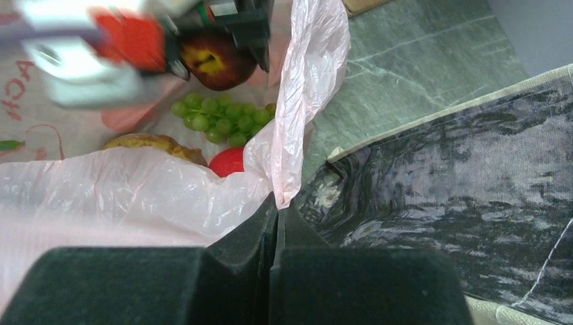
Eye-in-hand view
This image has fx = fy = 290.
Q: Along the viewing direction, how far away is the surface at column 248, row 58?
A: 24.7 cm or so.
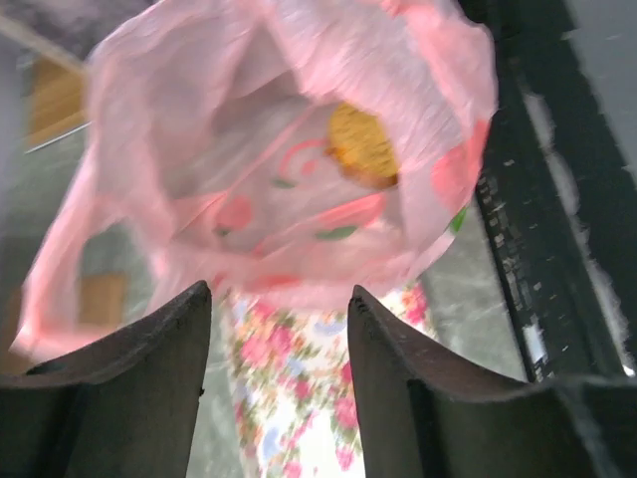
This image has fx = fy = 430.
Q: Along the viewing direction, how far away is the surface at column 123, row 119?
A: 30.7 cm or so.
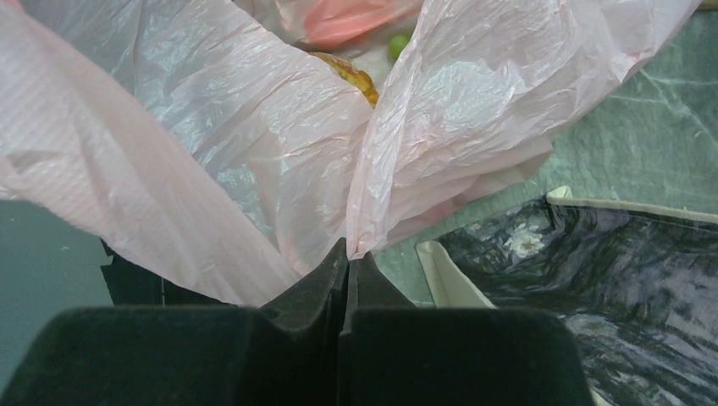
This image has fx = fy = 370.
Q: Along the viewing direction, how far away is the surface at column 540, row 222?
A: 34.6 cm or so.
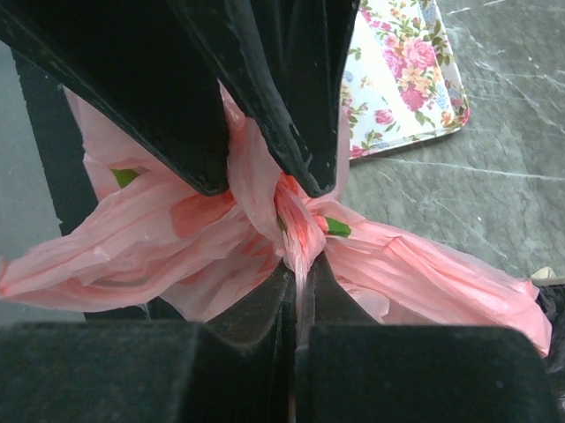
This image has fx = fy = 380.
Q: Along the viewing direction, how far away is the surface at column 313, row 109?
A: 8.8 cm or so.
